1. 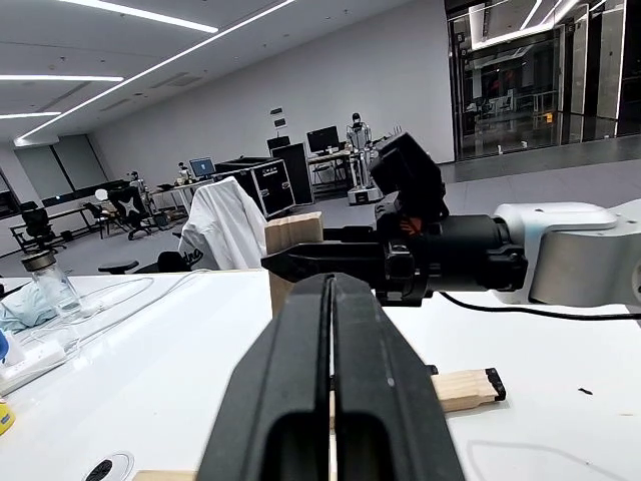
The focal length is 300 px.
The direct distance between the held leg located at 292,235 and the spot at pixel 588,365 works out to 36 centimeters.
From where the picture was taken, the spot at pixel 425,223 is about 19 centimeters away.
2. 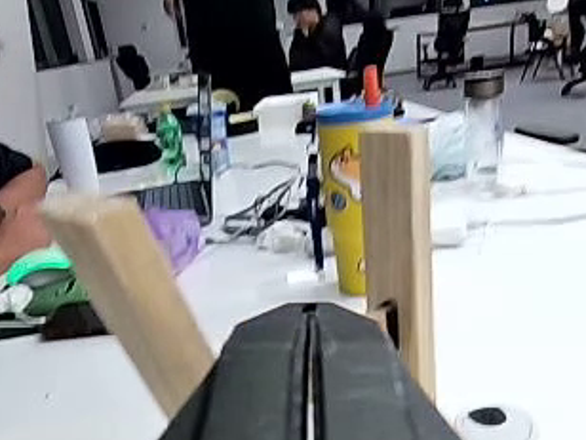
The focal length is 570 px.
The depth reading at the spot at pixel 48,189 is 140 centimeters.
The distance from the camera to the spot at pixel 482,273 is 67 centimeters.
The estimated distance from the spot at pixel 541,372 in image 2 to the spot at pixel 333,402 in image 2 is 47 centimeters.
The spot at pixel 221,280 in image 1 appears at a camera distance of 83 centimeters.
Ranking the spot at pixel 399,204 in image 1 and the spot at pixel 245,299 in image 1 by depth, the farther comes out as the spot at pixel 245,299 in image 1.
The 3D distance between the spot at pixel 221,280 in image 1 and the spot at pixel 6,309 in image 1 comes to 59 centimeters.
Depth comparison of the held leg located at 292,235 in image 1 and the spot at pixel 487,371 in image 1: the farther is the spot at pixel 487,371 in image 1.
